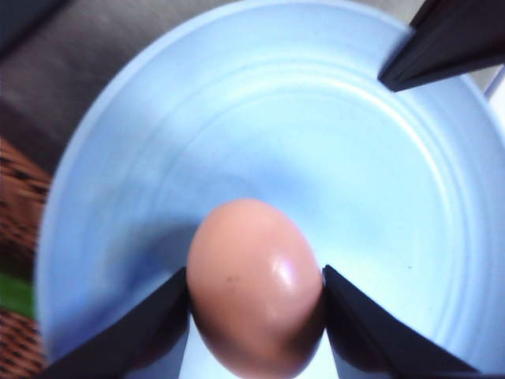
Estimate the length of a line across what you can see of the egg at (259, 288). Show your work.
Physical size ≈ 3.9 cm
Opposite edges: (188, 288), (321, 288)
Size in pixels = 321 - 188 = 133 px
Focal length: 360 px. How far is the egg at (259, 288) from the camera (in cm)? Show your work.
Distance from the camera = focal length * physical size / size in pixels = 360 * 3.9 / 133 = 10.6 cm
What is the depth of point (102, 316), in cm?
12.6
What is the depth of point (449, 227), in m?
0.18
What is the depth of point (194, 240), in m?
0.11
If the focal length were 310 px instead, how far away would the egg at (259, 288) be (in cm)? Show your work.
Distance from the camera = focal length * physical size / size in pixels = 310 * 3.9 / 133 = 9.1 cm
